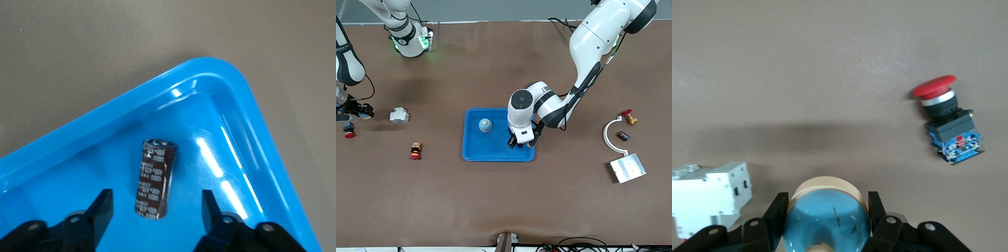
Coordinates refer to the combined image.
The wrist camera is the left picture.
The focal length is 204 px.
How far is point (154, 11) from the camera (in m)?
0.172
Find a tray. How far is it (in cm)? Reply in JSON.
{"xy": [105, 112], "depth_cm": 14.8}
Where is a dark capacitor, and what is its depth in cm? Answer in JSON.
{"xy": [156, 179], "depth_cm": 15.8}
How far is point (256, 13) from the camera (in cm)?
17.6
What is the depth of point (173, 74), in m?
0.147
